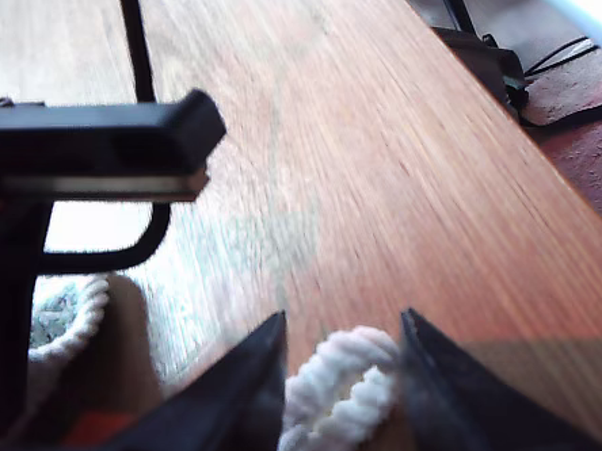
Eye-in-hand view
the surface at (x=305, y=256) camera distance - 173 millimetres
the wooden table seen at (x=422, y=137) camera distance - 164 millimetres
distance camera to the surface at (x=14, y=73) - 351 millimetres
the surface at (x=480, y=386) range from camera - 95 millimetres
spatial distance the wooden table seen at (x=422, y=137) to the surface at (x=305, y=256) - 46 millimetres
the surface at (x=155, y=233) or the surface at (x=576, y=48) in front - The surface at (x=155, y=233)
the surface at (x=320, y=4) camera range - 211 millimetres
distance from the surface at (x=14, y=73) to the surface at (x=480, y=386) - 337 millimetres
